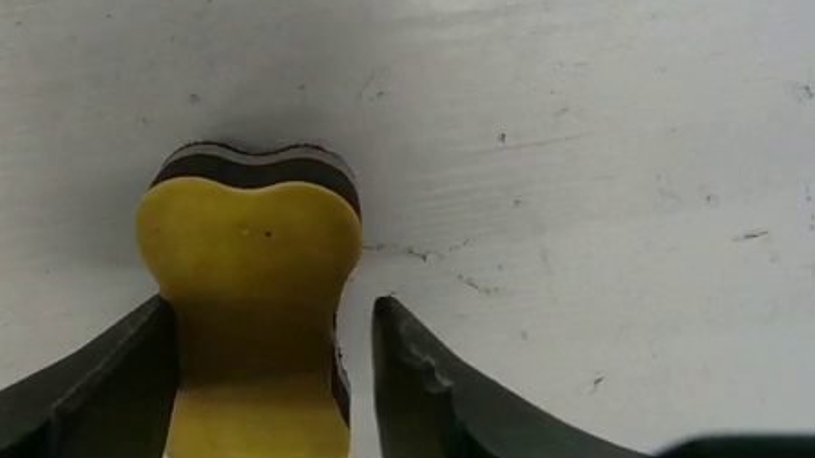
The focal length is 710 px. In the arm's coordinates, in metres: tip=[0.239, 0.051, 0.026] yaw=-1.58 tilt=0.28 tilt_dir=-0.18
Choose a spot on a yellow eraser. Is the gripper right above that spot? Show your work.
Yellow eraser: at (250, 333)
Where the gripper would land: (274, 314)
Offset right in the picture ≈ -0.005 m
Offset up in the picture ≈ 0.007 m, after correcting for the viewing angle (in raw pixels, the point is below the landing spot)
Picture right, in the arm's axes = (cos(yaw), sin(yaw)) = (cos(-1.58), sin(-1.58)) = (-0.009, -1.000)
Picture up, in the arm's axes = (-sin(yaw), cos(yaw)) = (1.000, -0.009)
Move = offset right * picture right + offset up * picture up = -0.005 * (-0.009, -1.000) + 0.007 * (1.000, -0.009) = (0.007, 0.005) m
Goal = tip + move = (0.239, 0.051) + (0.007, 0.005) = (0.246, 0.056) m
Distance to move = sqrt(0.007^2 + 0.005^2) = 0.009 m
Lined up (within 0.02 m)? 0.009 < 0.02, so yes
